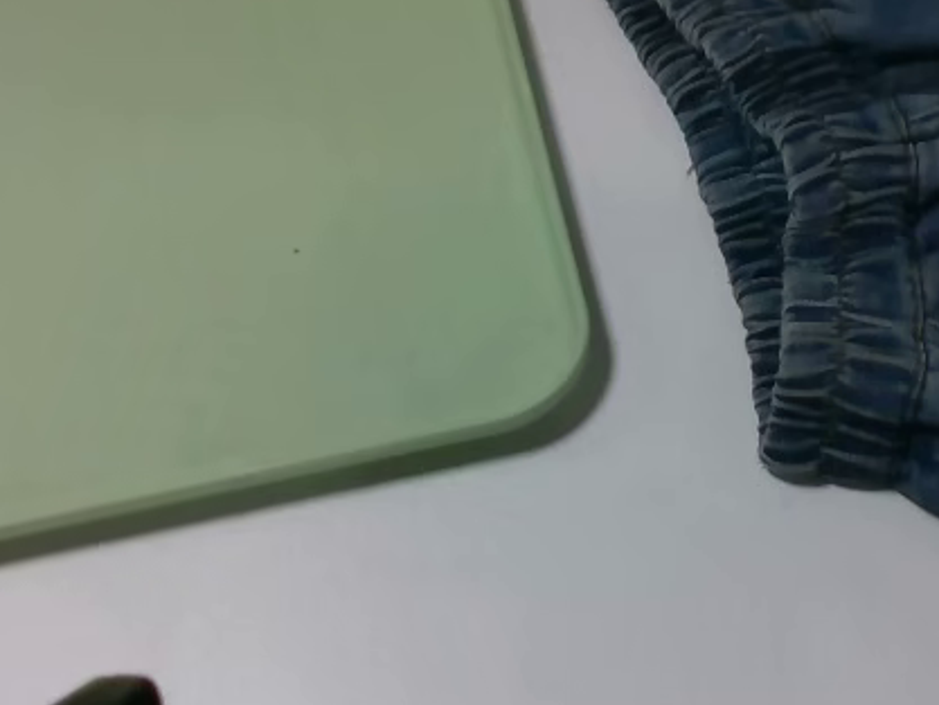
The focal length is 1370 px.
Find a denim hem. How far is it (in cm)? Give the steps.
Pixel: (802, 158)
Edges: (712, 214), (911, 144)
Apparent size = √((911 − 712)² + (214 − 144)²) = 211 px
True size ≈ 6.5 cm
Distance = focal length × true size / apparent size = 1370 × 6.5 / 211 = 42.2 cm
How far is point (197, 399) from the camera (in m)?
0.408
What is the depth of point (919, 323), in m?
0.407
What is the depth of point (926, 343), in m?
0.403
